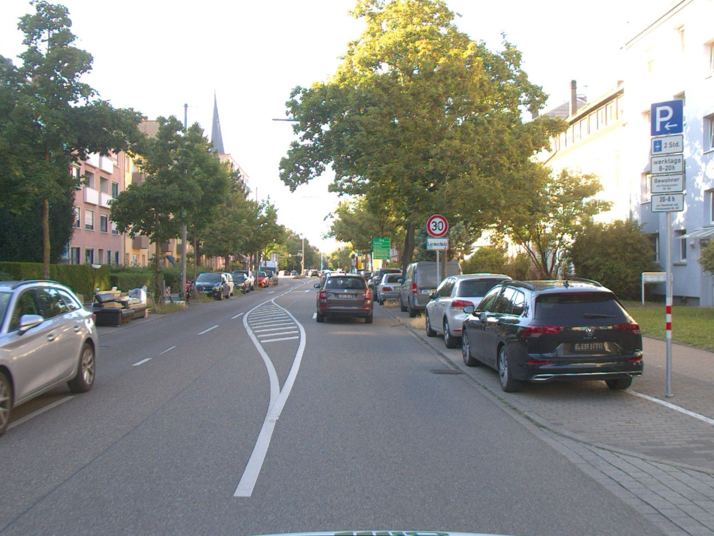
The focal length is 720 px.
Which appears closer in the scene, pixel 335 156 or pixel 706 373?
pixel 706 373

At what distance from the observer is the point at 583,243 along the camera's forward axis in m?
32.9

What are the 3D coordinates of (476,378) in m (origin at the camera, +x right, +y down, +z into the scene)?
(1.87, 1.64, 11.31)

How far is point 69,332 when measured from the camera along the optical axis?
887 cm

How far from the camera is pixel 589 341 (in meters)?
9.05

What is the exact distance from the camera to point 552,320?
9.18 m

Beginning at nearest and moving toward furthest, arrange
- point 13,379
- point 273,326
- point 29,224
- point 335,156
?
point 13,379
point 273,326
point 335,156
point 29,224

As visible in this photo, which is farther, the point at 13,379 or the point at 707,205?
the point at 707,205

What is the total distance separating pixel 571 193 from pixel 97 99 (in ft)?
75.5

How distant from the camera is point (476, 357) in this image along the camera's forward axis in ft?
40.6

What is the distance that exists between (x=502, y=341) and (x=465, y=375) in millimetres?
1402

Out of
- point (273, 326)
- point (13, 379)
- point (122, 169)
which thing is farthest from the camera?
point (122, 169)

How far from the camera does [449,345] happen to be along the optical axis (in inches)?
606

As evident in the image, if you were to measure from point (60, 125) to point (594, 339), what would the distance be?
42.4 ft

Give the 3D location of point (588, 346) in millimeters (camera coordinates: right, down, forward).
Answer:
(2906, 943, 9051)

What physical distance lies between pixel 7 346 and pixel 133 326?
1506 cm

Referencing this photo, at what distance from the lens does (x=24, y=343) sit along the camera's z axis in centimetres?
752

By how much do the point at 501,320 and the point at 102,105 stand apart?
38.3 feet

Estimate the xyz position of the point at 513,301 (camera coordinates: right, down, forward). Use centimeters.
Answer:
(220, 44, 1016)

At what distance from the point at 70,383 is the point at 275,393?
10.2ft

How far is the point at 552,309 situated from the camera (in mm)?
9302

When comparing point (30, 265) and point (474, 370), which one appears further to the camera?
point (30, 265)

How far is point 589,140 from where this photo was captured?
41.9 m
